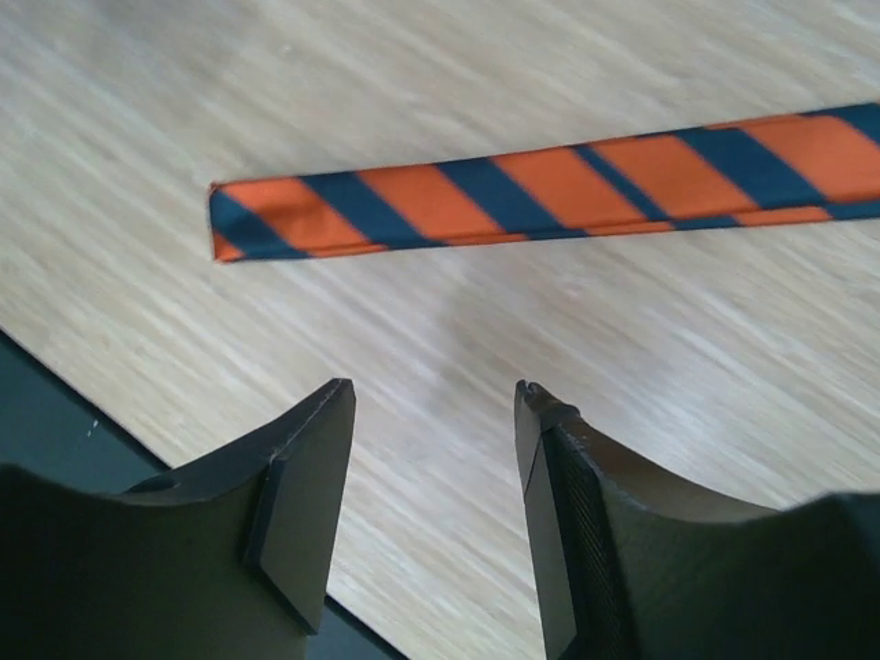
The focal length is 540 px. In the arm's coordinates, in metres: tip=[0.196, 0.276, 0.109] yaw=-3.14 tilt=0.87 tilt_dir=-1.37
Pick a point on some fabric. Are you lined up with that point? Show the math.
Fabric: at (787, 168)
Spot straight below the gripper: (482, 365)
Offset right in the picture: about 0.117 m
Offset up in the picture: about 0.079 m
Picture right, in the arm's axes = (cos(yaw), sin(yaw)) = (cos(-3.14), sin(-3.14)) = (-1.000, -0.002)
Picture up, in the arm's axes = (-sin(yaw), cos(yaw)) = (0.002, -1.000)
Move = offset right * picture right + offset up * picture up = 0.117 * (-1.000, -0.002) + 0.079 * (0.002, -1.000) = (-0.117, -0.079) m
Goal = tip + move = (0.196, 0.276) + (-0.117, -0.079) = (0.079, 0.197) m
Length of the move = sqrt((-0.117)^2 + (-0.079)^2) = 0.141 m
Lined up (within 0.02 m)? 0.141 >= 0.02, so no
